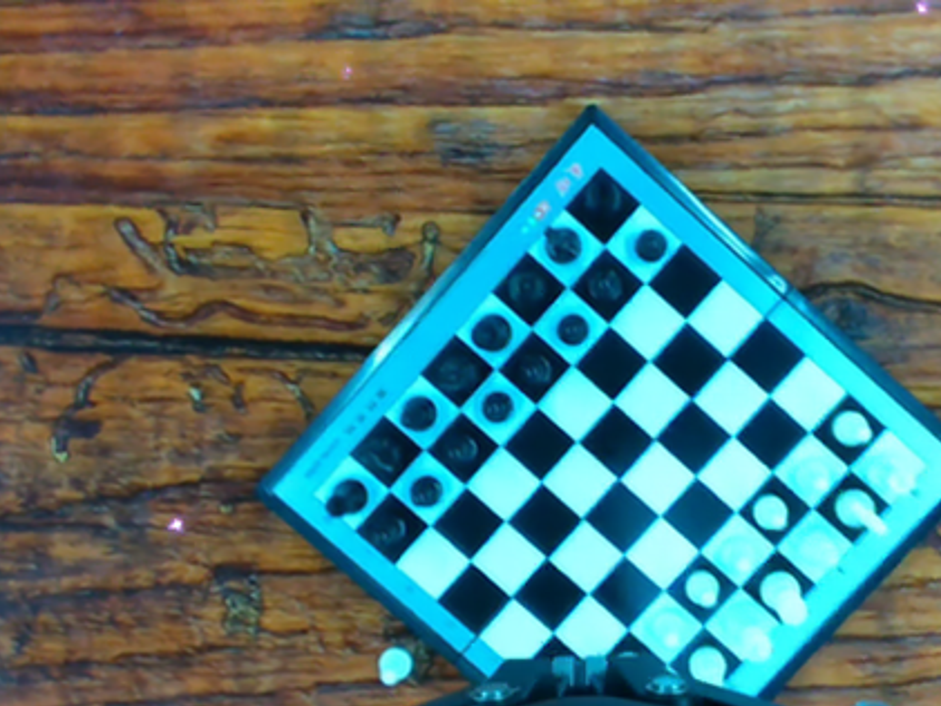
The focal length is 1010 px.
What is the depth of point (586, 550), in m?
0.423
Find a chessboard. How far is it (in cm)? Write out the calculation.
Pixel: (615, 468)
Endpoints: (425, 299), (815, 648)
Apparent size = sqrt((815 - 425)^2 + (648 - 299)^2) = 523 px
Real size: about 21.9 cm
Distance from the camera = focal length * real size / apparent size = 1010 * 21.9 / 523 = 42.3 cm
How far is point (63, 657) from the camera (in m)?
0.446
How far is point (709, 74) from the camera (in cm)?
41.8
